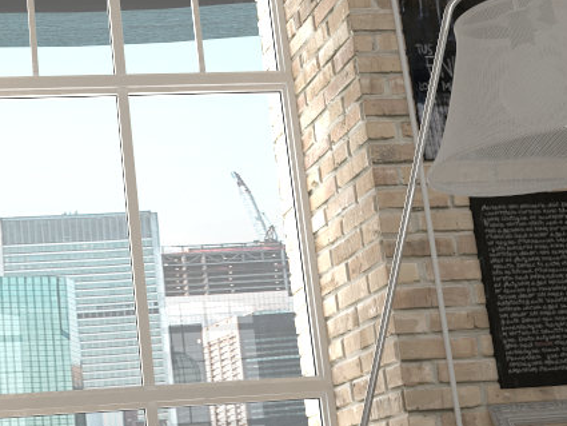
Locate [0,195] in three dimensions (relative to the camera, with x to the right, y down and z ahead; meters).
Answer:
(-1.10, -0.07, 4.56)

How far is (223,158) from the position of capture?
4876mm

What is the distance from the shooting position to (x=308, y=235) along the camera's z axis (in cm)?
485

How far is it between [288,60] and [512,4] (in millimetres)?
2655

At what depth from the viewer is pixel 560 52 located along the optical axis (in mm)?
2366

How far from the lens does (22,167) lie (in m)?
4.61

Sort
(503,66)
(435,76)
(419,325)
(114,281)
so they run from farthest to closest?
(114,281)
(419,325)
(435,76)
(503,66)

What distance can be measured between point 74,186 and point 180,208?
1.44 feet

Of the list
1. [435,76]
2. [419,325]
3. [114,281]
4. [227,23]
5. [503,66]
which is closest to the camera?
[503,66]

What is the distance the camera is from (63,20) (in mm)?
4834

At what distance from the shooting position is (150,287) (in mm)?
4638

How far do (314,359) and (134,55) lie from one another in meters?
1.43

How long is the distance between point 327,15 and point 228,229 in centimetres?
91

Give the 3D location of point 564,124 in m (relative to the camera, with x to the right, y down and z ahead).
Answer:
(0.49, -0.16, 2.25)

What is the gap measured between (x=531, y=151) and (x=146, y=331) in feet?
7.36

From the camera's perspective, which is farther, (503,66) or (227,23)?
(227,23)

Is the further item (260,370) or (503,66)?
(260,370)

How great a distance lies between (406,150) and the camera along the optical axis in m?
4.33

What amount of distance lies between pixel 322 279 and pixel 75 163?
1075 millimetres

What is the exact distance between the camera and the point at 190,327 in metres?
4.64

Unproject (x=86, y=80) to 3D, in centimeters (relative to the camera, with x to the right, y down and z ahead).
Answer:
(-79, -53, 475)

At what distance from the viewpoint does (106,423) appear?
4.44 meters
